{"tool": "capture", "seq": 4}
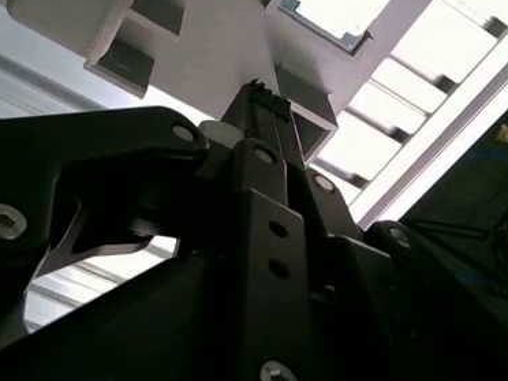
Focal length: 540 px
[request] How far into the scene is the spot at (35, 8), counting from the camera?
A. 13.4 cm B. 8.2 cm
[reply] A
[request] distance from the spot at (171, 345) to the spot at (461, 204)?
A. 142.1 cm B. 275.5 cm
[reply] A
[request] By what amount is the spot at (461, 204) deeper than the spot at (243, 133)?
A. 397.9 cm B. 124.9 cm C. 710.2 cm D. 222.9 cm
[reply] B
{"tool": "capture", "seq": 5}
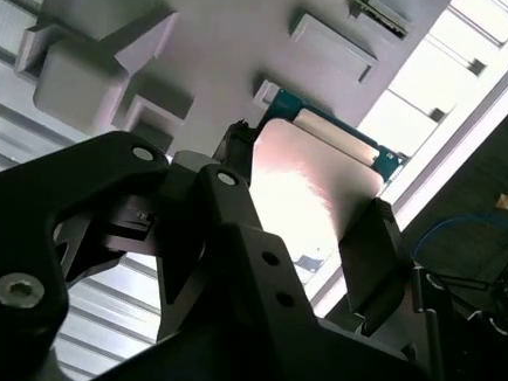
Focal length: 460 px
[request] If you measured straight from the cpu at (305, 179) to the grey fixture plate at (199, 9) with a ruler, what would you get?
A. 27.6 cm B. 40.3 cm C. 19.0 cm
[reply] C
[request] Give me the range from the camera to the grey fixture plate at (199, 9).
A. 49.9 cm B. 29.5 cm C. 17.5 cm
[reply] B
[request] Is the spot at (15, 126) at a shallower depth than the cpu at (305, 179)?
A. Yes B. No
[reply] B
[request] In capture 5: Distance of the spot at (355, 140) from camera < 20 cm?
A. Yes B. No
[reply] A
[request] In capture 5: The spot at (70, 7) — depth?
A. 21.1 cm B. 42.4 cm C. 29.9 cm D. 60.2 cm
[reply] C
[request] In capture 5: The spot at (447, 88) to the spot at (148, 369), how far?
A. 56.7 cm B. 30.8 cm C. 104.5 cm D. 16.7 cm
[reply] B
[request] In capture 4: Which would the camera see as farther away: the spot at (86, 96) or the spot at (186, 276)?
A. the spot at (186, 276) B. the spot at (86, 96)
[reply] B
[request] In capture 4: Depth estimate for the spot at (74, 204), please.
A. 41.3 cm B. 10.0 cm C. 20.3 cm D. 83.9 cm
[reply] B
